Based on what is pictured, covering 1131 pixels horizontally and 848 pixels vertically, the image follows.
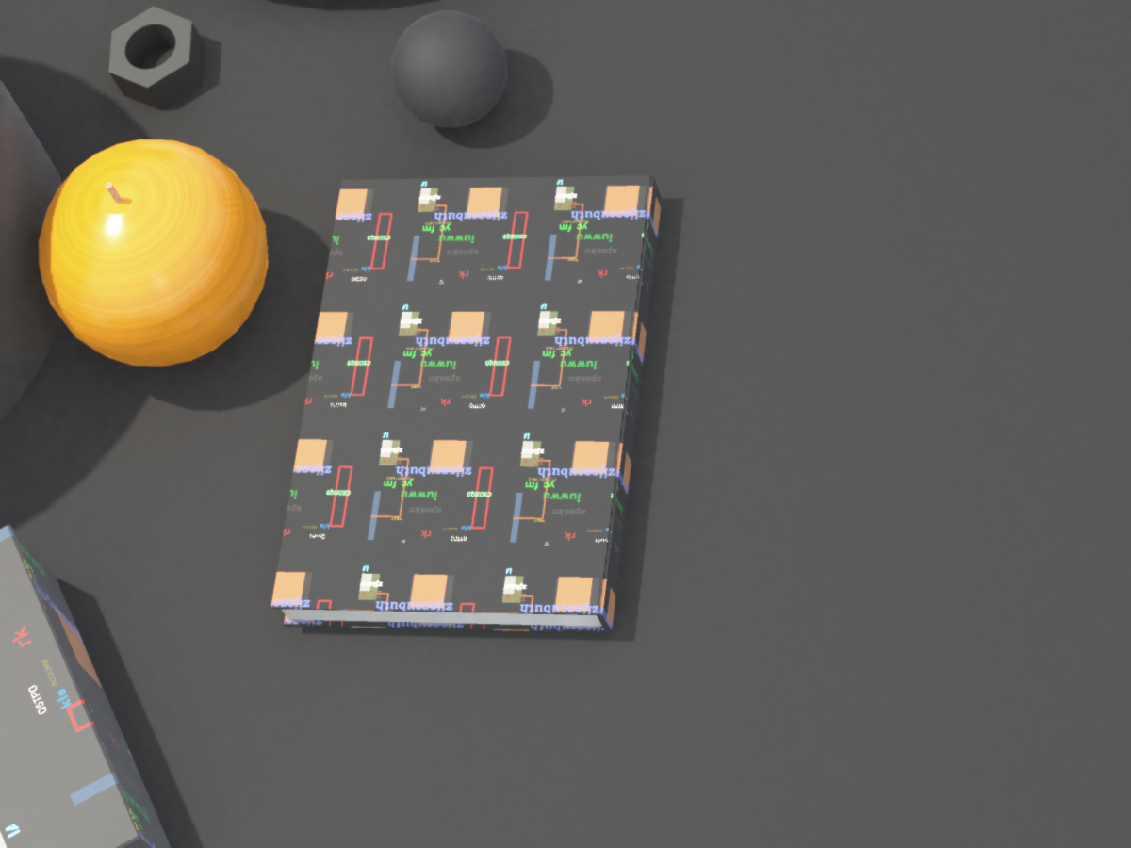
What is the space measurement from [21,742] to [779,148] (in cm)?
34.3

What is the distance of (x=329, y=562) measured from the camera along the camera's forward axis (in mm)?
1106

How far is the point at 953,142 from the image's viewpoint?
114.6cm

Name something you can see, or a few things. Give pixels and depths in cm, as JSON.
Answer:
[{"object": "nut", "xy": [148, 41], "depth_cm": 123.5}]

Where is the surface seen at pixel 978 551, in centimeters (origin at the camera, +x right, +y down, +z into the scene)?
(13.8, 4.3, 107.3)

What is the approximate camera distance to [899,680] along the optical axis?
1.06 metres

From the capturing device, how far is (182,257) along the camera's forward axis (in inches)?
43.96

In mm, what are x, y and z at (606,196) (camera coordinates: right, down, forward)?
(15, -81, 1148)

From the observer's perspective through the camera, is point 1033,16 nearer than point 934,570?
No

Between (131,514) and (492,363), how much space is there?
0.468ft

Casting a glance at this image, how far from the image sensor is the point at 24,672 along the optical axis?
1078 millimetres

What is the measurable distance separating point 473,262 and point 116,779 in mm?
229

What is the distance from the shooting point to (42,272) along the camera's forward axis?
1.14 meters

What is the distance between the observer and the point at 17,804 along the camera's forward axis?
105.7 centimetres

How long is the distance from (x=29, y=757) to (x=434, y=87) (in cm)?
28.4

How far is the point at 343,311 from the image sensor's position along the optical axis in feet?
3.77

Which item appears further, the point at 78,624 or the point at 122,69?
the point at 122,69
